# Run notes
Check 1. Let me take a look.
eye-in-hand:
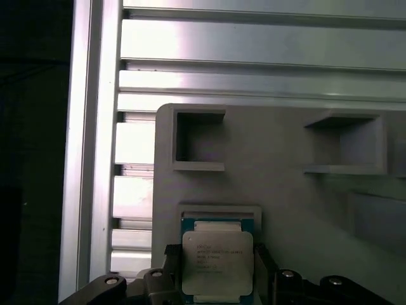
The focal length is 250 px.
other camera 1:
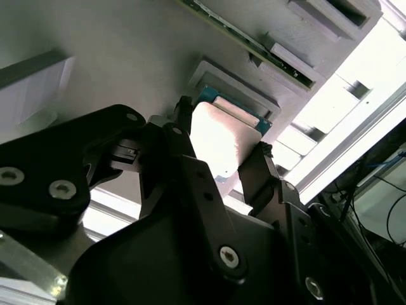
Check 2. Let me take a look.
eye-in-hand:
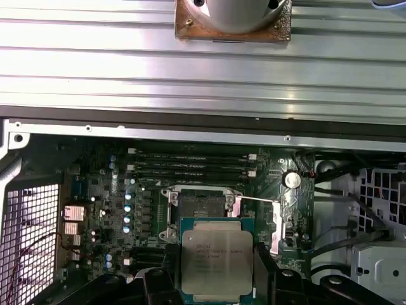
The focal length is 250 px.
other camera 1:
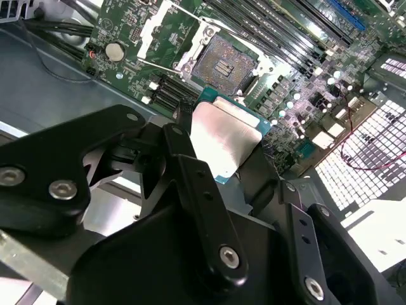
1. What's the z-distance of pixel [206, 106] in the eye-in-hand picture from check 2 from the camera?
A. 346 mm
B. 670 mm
A. 346 mm
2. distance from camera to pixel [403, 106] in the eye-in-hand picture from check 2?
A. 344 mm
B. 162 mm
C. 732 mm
A. 344 mm
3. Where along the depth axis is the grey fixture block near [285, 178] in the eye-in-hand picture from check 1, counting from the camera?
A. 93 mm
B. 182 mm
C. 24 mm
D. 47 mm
B. 182 mm
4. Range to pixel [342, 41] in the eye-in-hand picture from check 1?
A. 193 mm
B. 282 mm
A. 193 mm
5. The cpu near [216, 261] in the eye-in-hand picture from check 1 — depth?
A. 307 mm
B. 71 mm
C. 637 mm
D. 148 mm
D. 148 mm
